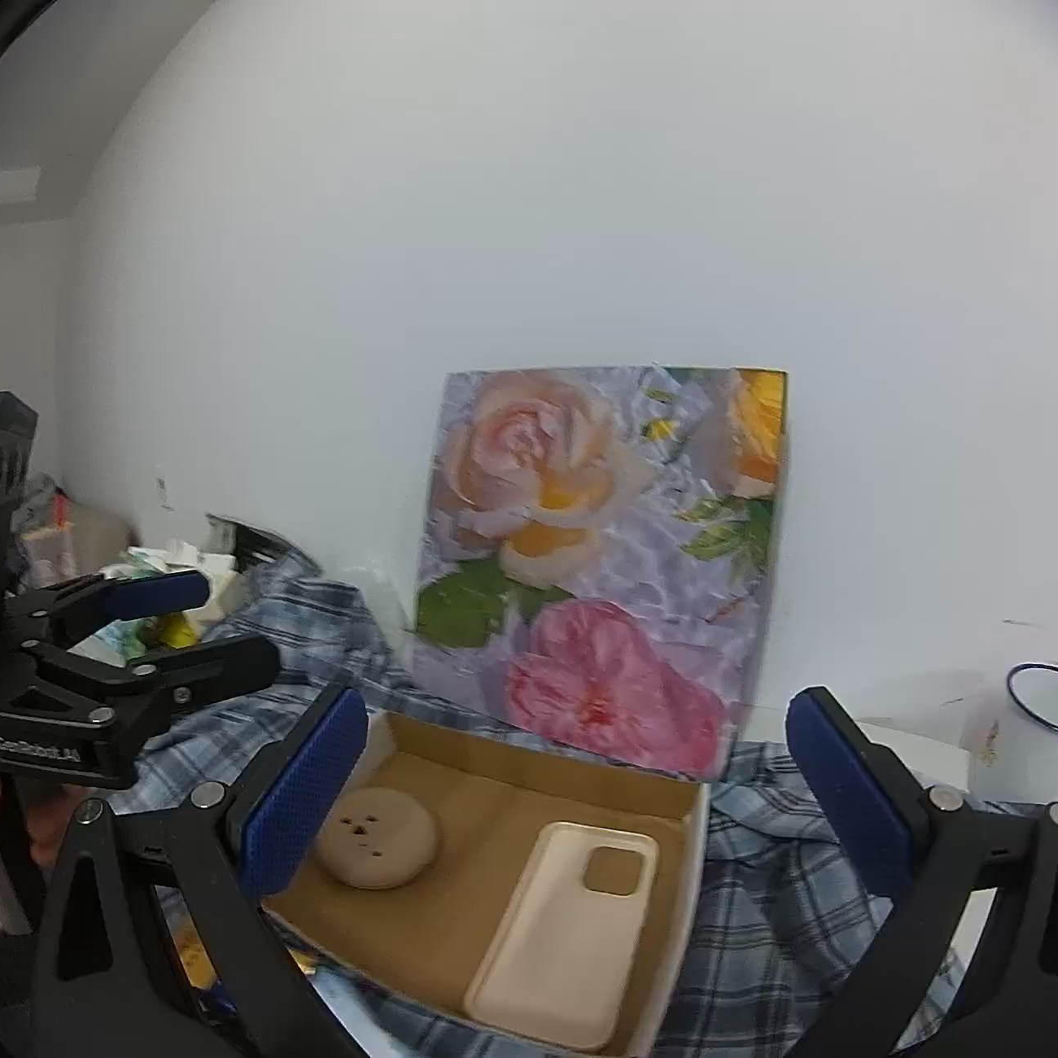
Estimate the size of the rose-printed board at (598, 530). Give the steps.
True span ~ 29.4 cm
Opposite edges: (577, 745), (615, 368)
Span in the image = sqrt((615 - 577)**2 + (745 - 368)**2) = 379 px
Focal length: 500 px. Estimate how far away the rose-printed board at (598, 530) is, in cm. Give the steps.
Depth = focal length * true span / span in the image = 500 * 29.4 / 379 = 38.8 cm
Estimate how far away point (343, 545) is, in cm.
58.9
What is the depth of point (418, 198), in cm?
42.1
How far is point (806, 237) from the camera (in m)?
0.31
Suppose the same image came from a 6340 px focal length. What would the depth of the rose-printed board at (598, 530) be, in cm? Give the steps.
Depth = focal length * true span / span in the image = 6340 * 29.4 / 379 = 491.8 cm
